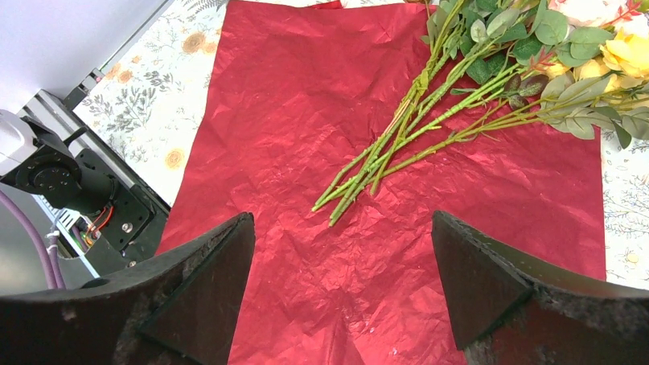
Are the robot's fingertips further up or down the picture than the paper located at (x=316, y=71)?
Down.
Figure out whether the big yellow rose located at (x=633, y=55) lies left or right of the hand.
Right.
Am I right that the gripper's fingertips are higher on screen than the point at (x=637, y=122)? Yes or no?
No.
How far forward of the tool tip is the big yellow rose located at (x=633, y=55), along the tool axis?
0.244 metres.
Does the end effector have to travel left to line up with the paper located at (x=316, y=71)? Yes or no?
Yes.
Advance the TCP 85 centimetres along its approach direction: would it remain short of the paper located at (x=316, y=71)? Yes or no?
No.
